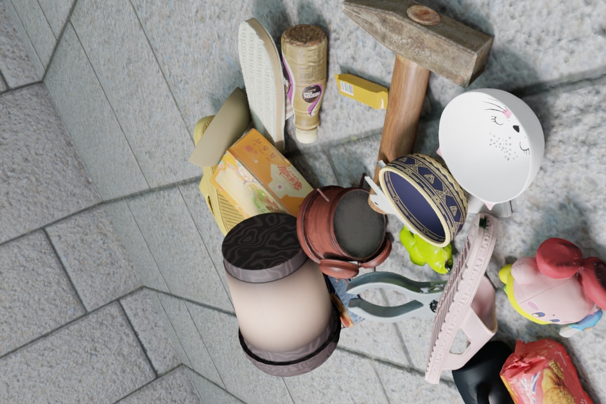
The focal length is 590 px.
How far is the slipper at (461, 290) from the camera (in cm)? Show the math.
Edges: (482, 213), (456, 369)
True span across the view ≈ 18.9 cm
Apparent span = sqrt((482 - 456)^2 + (369 - 213)^2) = 158 px
Distance = focal length * true span / apparent span = 590 * 18.9 / 158 = 70.6 cm
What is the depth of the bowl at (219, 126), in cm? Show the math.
Edges: (246, 93), (191, 163)
True span across the view ≈ 15.1 cm
Apparent span = sqrt((246 - 191)^2 + (163 - 93)^2) = 89 px
Distance = focal length * true span / apparent span = 590 * 15.1 / 89 = 100.1 cm
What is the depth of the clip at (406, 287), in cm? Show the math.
Edges: (346, 291), (436, 306)
True span across the view ≈ 12.1 cm
Apparent span = sqrt((436 - 346)^2 + (306 - 291)^2) = 91 px
Distance = focal length * true span / apparent span = 590 * 12.1 / 91 = 78.5 cm
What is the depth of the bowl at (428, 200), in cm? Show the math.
Edges: (388, 162), (457, 234)
True span across the view ≈ 11.3 cm
Apparent span = sqrt((457 - 388)^2 + (234 - 162)^2) = 100 px
Distance = focal length * true span / apparent span = 590 * 11.3 / 100 = 66.7 cm
